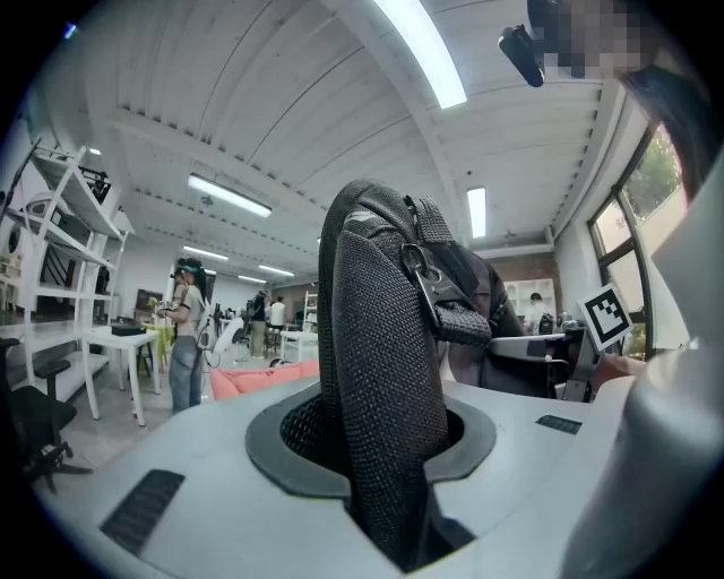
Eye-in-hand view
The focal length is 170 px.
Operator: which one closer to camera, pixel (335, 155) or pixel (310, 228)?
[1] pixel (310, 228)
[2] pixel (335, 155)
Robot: 2
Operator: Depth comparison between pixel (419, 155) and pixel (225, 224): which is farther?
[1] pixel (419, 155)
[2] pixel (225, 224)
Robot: 2
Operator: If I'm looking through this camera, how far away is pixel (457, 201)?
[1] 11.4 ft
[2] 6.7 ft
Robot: 2
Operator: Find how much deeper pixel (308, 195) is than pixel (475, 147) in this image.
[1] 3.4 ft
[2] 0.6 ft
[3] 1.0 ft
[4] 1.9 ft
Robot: 1
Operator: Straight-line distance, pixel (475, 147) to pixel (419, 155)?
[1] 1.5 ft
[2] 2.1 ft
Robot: 2
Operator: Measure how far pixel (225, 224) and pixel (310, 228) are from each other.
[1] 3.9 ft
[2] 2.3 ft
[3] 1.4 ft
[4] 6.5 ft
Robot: 4
